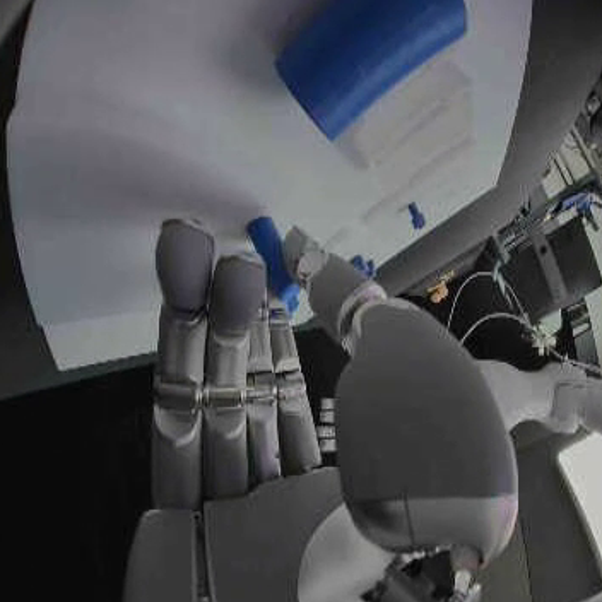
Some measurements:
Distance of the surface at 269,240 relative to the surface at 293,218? 40 mm
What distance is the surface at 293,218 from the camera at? 157 mm
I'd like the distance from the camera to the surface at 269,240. 124 mm
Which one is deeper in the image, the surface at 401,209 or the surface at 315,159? the surface at 401,209
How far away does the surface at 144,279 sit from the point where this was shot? 127 mm
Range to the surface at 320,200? 154 mm
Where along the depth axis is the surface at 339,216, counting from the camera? 179 mm
